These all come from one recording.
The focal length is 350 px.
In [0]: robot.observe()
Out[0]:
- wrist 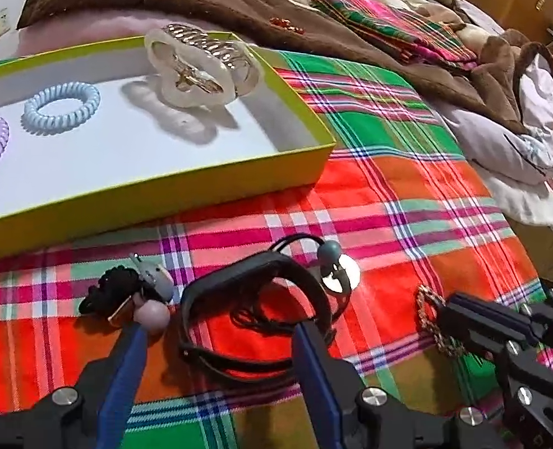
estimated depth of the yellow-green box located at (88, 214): 0.13 m
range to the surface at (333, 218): 0.20 m
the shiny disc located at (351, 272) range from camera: 0.17 m
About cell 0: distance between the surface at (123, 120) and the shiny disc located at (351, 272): 0.17 m
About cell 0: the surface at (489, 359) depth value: 0.14 m
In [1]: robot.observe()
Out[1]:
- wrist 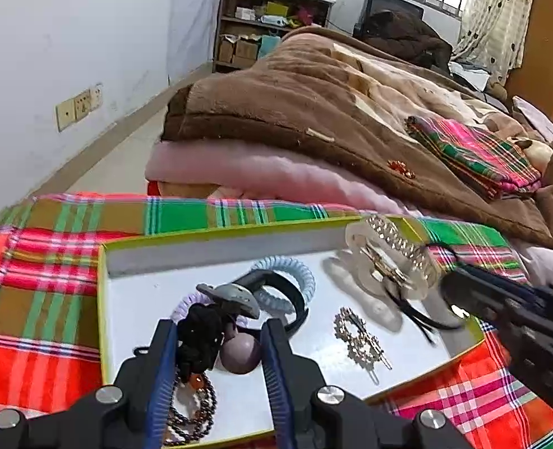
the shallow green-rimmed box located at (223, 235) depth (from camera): 0.27 m
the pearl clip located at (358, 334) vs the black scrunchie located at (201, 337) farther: the pearl clip
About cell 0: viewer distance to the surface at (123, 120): 0.20 m
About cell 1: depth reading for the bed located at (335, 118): 0.54 m
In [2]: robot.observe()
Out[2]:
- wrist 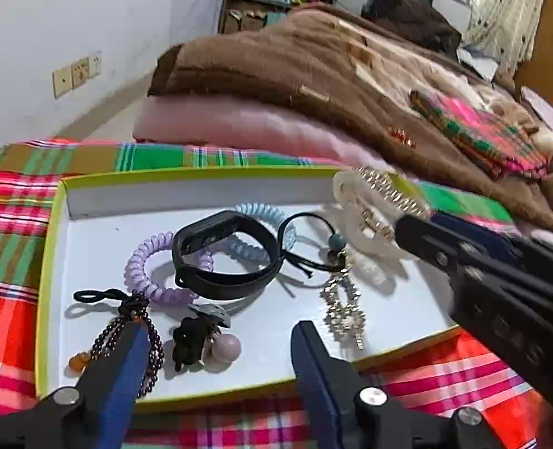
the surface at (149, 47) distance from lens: 1.32 m
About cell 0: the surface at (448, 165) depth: 0.28 m
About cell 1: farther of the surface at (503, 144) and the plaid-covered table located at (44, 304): the surface at (503, 144)
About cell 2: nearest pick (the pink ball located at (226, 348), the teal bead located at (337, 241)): the pink ball
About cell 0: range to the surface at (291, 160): 0.18 m
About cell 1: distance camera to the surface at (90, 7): 0.84 m
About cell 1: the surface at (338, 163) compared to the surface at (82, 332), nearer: the surface at (82, 332)
